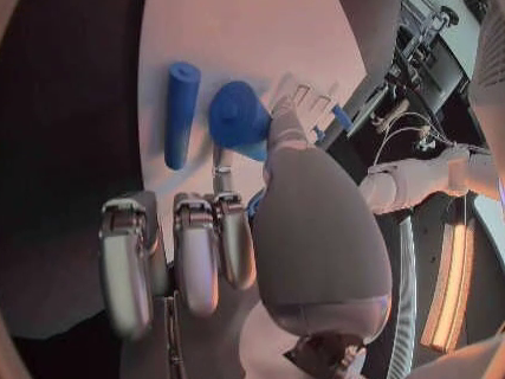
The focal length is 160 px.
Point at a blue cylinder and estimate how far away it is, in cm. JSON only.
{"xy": [182, 111], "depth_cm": 6.5}
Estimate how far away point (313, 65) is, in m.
0.13
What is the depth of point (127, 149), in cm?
7.6
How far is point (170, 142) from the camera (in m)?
0.07
